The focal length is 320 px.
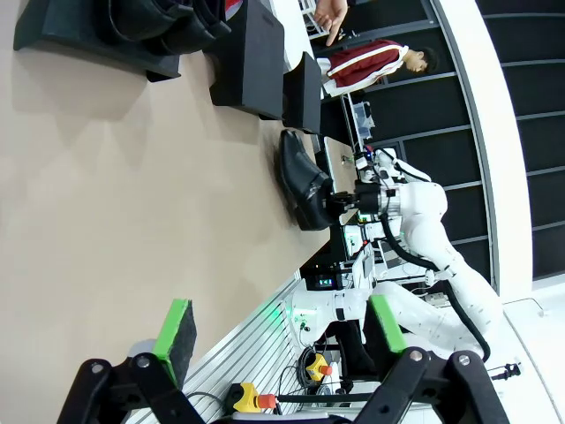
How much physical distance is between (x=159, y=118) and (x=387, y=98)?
458.6cm

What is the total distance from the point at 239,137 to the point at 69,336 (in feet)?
1.71

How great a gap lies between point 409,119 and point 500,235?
7.049 ft

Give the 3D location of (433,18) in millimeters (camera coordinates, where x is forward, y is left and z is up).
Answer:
(3744, -2256, 2939)

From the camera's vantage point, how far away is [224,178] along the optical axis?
1.910 feet

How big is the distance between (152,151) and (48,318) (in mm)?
259

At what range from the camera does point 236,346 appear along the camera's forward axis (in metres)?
0.75

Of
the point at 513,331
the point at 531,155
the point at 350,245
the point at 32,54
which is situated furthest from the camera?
the point at 531,155

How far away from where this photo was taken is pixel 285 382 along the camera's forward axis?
0.95 metres

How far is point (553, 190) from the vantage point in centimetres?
336.1

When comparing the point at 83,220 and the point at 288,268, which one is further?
the point at 288,268

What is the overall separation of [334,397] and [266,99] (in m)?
0.74

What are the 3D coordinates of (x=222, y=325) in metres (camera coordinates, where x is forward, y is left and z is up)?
(0.490, 0.097, -0.175)

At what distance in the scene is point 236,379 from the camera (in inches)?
28.21

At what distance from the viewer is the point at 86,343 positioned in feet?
0.87

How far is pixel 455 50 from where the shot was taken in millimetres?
3679

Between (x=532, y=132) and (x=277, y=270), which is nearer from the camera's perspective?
(x=277, y=270)

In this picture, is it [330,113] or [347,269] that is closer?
[347,269]

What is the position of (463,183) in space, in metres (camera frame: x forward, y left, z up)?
(4.110, -2.629, 0.486)

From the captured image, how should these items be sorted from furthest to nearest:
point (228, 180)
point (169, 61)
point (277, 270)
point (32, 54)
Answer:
point (277, 270), point (228, 180), point (169, 61), point (32, 54)

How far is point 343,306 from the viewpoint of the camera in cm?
101.9

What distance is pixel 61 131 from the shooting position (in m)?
0.27

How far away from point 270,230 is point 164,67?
449 millimetres
